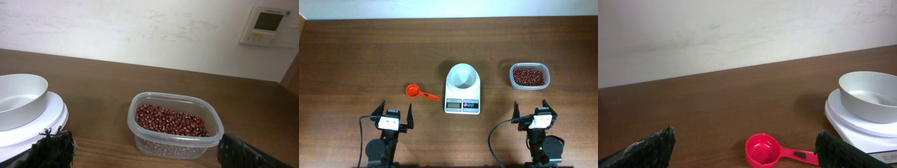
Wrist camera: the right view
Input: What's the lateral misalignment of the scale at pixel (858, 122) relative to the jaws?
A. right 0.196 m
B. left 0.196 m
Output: A
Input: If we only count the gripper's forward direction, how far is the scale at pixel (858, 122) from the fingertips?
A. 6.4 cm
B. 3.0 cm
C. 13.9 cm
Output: C
